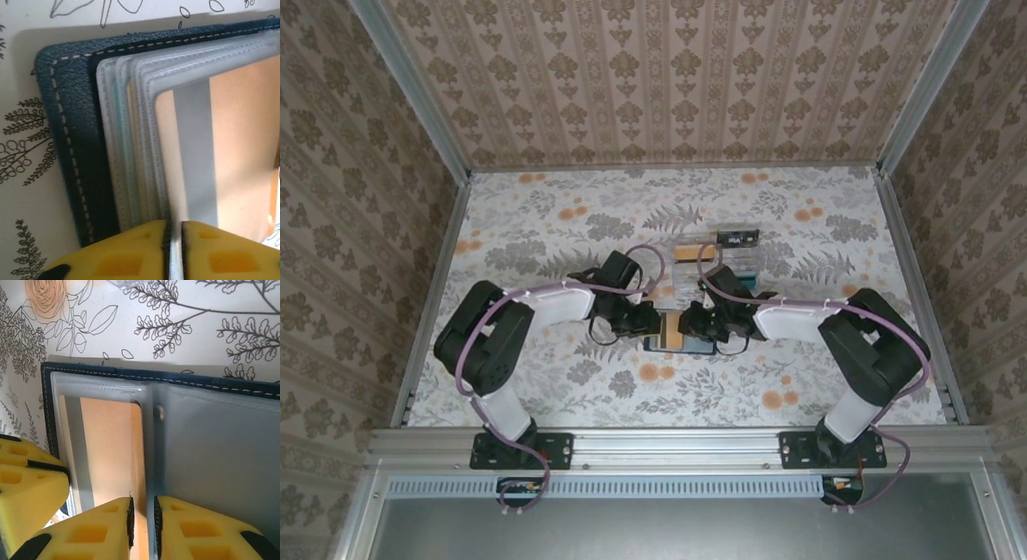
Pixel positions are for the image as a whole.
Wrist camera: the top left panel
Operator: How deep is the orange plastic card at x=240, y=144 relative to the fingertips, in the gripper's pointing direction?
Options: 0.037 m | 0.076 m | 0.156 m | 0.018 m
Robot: 0.018 m
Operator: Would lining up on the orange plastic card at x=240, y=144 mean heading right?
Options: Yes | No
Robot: Yes
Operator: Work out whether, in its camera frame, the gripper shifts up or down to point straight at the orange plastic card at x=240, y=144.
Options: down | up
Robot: up
